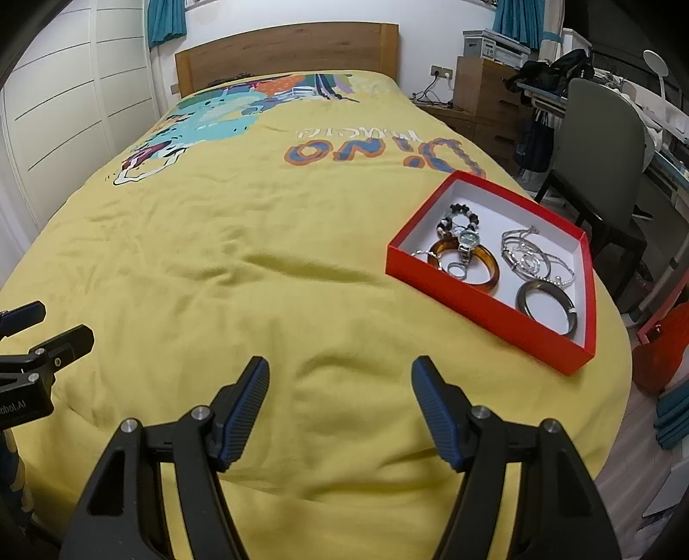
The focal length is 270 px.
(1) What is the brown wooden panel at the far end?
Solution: It is the headboard of the bed.
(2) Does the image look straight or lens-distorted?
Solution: Distorted, with a wide-angle fisheye look
(3) I'd like the distance from the camera to the red box near x=495, y=319.
Solution: Around 0.180m
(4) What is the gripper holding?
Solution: Nothing, it's open and empty
